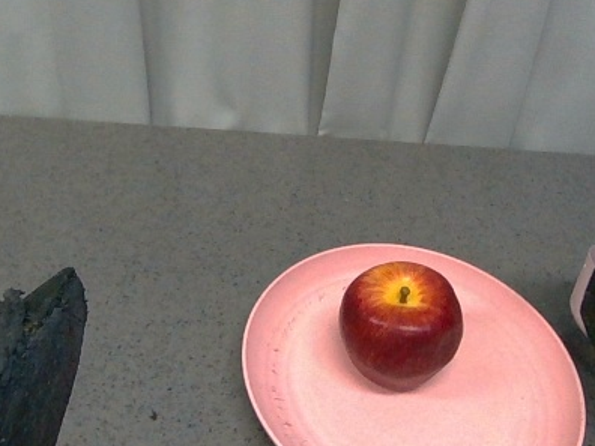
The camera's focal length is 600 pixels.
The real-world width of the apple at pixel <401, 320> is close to 3.0 inches.
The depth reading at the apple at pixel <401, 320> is 14.7 inches.
